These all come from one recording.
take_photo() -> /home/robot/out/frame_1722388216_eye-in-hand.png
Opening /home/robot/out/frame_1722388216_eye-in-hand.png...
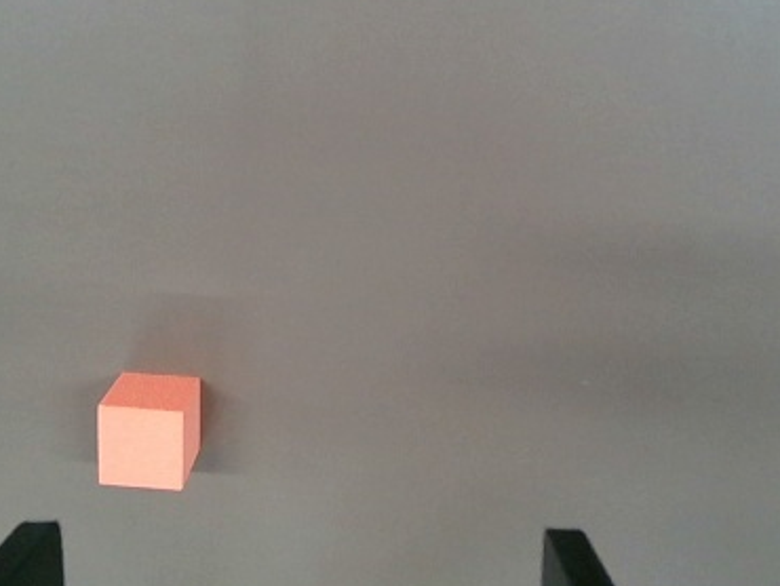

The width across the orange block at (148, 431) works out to 3.1 in.
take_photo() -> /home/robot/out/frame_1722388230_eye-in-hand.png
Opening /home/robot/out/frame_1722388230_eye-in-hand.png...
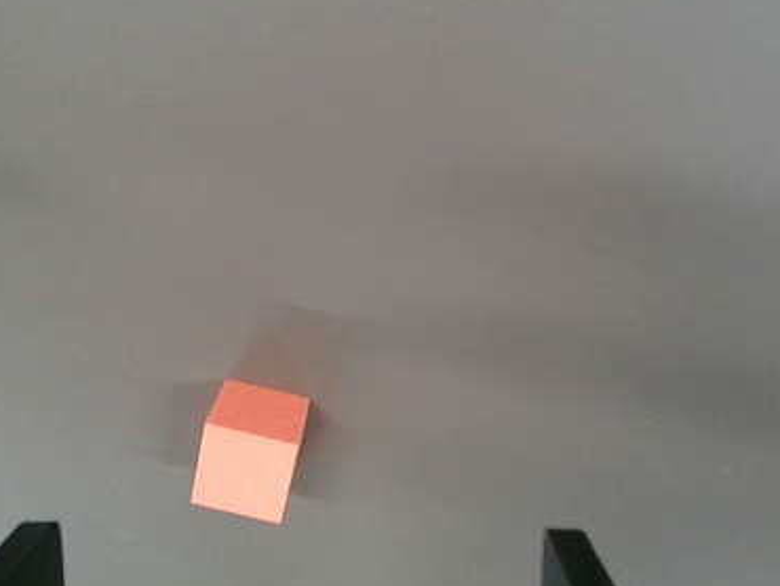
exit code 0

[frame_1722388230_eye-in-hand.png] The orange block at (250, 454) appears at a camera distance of 20.2 in.
